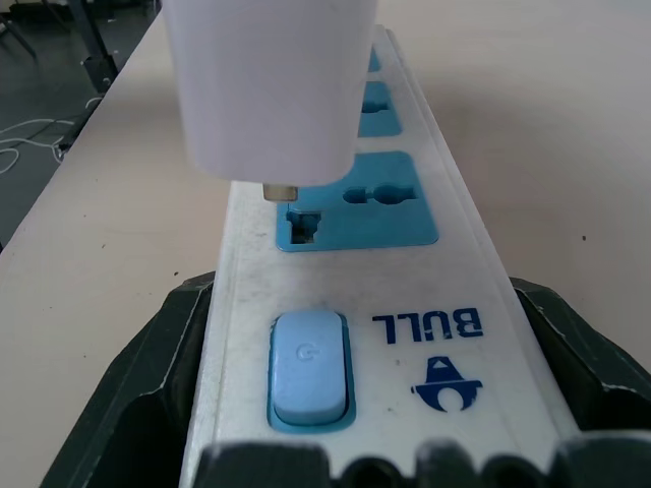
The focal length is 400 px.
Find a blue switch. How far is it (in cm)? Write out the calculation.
Location: (305, 366)
Endpoints: (308, 311), (308, 425)
Span in the image = 425 − 311 = 114 px
True span ≈ 1.8 cm
Distance from the camera = focal length × true span ÷ span in the image = 400 × 1.8 ÷ 114 = 6.3 cm
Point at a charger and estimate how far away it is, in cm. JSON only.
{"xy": [270, 81], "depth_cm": 5.5}
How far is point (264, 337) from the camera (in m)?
0.068
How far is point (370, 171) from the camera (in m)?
0.093
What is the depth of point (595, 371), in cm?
6.1
